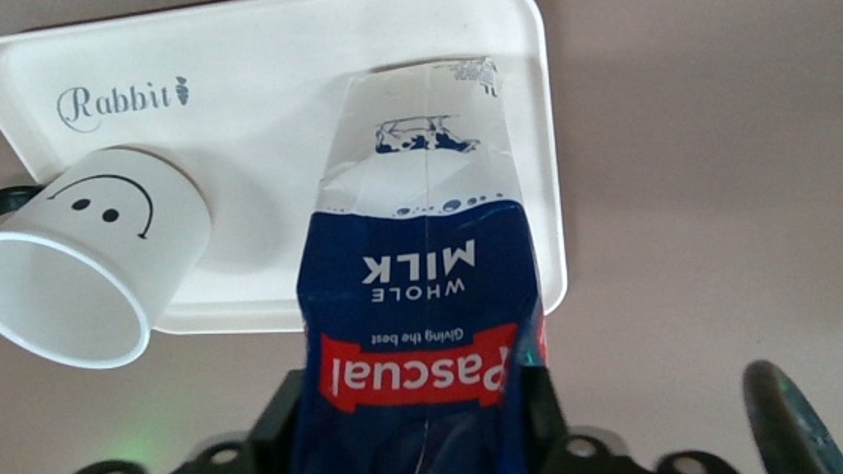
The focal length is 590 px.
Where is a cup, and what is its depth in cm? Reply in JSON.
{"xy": [76, 277], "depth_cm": 31.8}
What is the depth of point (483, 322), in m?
0.141
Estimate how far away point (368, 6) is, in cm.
26.9
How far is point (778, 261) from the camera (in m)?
0.333
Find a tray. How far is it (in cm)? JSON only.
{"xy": [229, 88], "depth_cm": 30.2}
